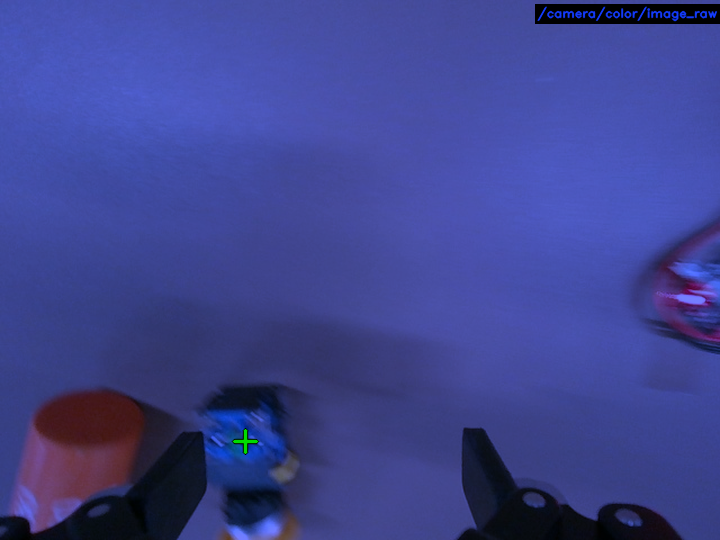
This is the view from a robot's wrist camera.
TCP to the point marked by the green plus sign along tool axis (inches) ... 1.2
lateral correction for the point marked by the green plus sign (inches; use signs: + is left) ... 1.7
